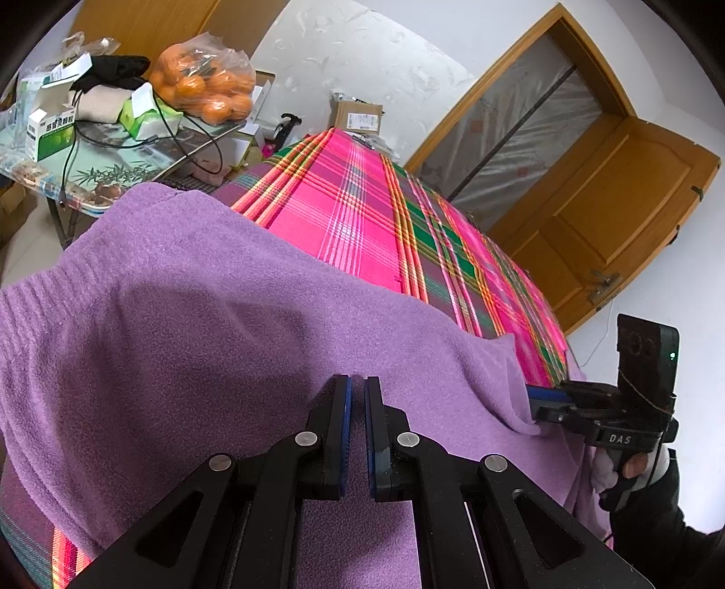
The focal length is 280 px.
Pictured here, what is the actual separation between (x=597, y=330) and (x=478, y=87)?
4.117ft

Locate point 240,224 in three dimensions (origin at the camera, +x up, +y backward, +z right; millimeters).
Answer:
(46, -134, -64)

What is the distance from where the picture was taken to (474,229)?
59.6 cm

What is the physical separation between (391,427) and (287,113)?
137.2 centimetres

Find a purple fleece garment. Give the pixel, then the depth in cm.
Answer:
(217, 317), 9.6 cm

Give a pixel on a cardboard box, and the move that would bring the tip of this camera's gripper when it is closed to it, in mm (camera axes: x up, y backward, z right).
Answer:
(357, 118), offset (845, -839, -12)

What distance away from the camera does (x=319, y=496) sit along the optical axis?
61 mm

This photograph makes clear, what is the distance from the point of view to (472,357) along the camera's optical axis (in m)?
0.176

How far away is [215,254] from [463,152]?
174.4 cm

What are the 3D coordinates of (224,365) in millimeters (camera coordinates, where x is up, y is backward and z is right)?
(-19, -88, -48)

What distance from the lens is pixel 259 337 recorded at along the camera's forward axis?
10.6cm

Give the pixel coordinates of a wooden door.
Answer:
(602, 217)

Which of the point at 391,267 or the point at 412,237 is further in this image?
the point at 412,237

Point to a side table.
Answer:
(113,158)

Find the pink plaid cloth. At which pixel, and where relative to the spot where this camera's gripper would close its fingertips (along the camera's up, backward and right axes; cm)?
(354, 217), offset (12.4, -12.6, -0.6)

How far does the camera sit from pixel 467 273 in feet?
1.143

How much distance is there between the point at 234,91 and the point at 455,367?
0.742m

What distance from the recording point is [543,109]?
43.79 inches

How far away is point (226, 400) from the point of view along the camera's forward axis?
0.275 ft

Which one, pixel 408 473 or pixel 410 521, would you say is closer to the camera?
pixel 408 473

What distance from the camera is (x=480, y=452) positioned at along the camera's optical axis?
0.146 meters

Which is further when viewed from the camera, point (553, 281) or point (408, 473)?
point (553, 281)
